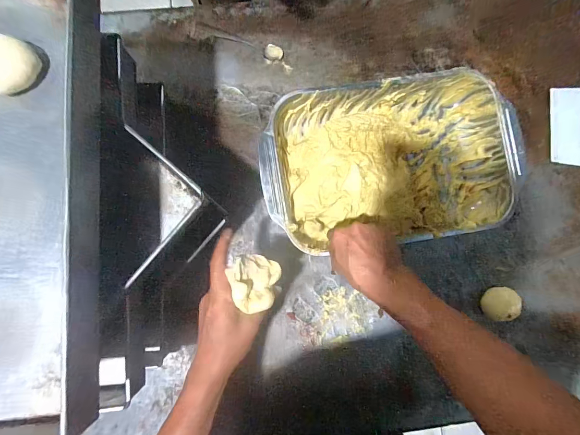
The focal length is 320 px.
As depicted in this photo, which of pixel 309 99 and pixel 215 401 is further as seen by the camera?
pixel 309 99

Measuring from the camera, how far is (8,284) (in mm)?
302

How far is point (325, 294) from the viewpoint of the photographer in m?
0.561

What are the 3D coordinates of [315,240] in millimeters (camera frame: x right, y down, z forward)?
(44, 40, 536)

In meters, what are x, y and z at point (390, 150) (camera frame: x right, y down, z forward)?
(0.179, -0.118, 0.558)

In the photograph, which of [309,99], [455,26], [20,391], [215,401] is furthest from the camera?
[455,26]

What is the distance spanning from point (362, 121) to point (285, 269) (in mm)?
290

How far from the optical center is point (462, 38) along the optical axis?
574 millimetres

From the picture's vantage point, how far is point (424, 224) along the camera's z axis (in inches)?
21.34

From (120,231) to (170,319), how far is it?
0.707 feet

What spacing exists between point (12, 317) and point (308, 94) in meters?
0.467

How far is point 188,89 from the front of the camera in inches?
21.77

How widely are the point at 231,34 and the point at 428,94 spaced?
1.233ft

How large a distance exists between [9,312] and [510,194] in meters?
0.693

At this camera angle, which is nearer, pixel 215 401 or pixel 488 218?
pixel 215 401

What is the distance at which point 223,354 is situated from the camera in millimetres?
368

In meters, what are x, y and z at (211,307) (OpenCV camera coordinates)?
(-0.093, 0.107, 0.374)

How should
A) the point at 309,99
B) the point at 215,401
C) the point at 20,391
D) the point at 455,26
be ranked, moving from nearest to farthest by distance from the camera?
1. the point at 20,391
2. the point at 215,401
3. the point at 309,99
4. the point at 455,26

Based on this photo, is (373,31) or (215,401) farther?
(373,31)

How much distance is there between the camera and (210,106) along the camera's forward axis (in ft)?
1.828

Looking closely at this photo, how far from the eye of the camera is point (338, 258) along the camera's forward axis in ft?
1.376

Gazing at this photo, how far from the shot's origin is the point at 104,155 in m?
0.330

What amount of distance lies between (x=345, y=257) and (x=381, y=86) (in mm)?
305
